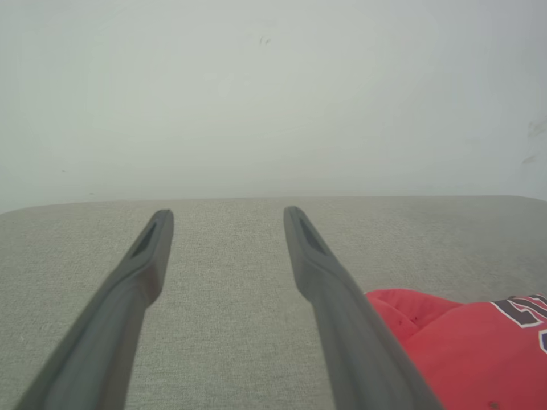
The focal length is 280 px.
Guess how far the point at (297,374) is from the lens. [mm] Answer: The point at (297,374) sits about 234 mm away.
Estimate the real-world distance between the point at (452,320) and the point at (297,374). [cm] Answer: Straight line: 13.5 cm.
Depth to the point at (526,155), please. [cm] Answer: Its depth is about 77.9 cm.
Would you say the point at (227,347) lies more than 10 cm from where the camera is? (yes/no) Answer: Yes.
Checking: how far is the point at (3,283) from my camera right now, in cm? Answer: That's 27.3 cm.
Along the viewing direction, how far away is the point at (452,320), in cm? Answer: It's roughly 24.3 cm from the lens.
